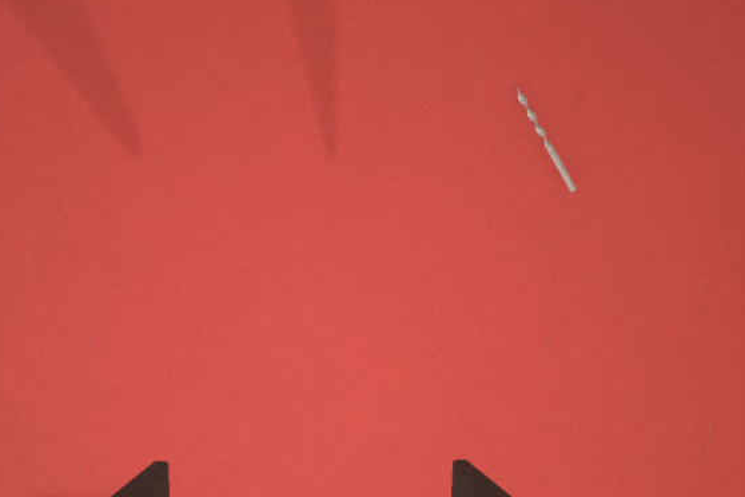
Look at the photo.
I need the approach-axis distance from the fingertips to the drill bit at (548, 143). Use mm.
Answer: 130
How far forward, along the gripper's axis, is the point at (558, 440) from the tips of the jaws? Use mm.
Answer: 135
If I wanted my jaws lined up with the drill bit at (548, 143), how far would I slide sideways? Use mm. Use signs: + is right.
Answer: 114
